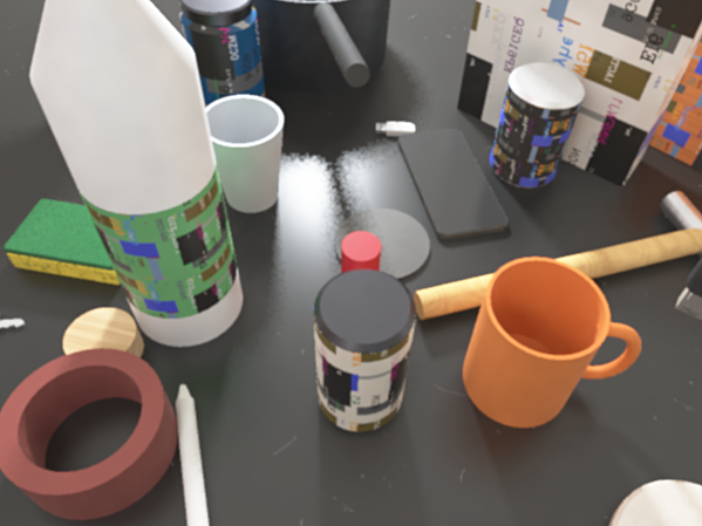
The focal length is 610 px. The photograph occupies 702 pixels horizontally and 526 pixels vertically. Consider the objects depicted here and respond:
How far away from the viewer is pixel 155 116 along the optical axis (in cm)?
34.9

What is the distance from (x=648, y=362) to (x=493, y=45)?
1.183 feet

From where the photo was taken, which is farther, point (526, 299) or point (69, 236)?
point (69, 236)

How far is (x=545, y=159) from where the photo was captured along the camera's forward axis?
60.9cm

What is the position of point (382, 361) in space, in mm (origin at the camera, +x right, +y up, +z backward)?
(21, -62, -388)

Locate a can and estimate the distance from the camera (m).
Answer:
(362, 347), 0.376 m

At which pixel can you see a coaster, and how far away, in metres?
(395, 238), 0.589 metres

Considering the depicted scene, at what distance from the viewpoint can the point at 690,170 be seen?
668mm

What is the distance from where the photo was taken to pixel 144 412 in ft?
1.399

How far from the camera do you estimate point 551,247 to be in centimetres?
59.0

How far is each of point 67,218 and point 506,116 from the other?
0.420 metres

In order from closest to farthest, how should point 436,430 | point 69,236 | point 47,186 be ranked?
1. point 436,430
2. point 69,236
3. point 47,186

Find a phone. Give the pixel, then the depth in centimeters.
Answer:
(451, 184), 63.2 centimeters

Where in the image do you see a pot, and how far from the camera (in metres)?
[297,26], 0.672 metres

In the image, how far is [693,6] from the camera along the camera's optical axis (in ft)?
1.619

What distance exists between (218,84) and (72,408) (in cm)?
34.4

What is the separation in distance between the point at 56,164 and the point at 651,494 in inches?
24.37

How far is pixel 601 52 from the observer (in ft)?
1.867

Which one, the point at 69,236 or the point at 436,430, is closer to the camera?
the point at 436,430

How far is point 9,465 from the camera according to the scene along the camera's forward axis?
15.90 inches

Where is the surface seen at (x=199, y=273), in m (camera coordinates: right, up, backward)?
(-0.108, -0.008, -0.457)
